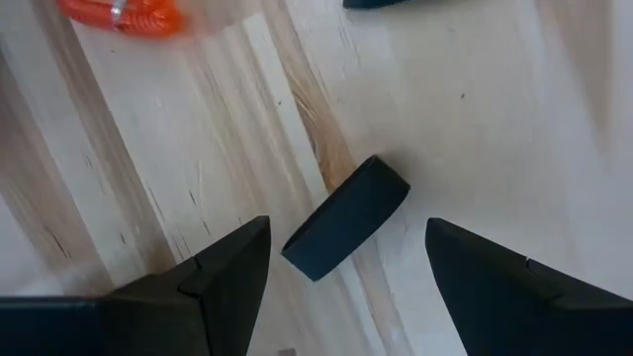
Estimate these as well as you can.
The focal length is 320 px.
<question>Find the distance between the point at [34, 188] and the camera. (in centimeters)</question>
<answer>Its depth is about 17.2 centimeters.</answer>
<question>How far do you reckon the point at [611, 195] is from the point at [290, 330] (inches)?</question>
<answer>I get 5.9 inches.</answer>
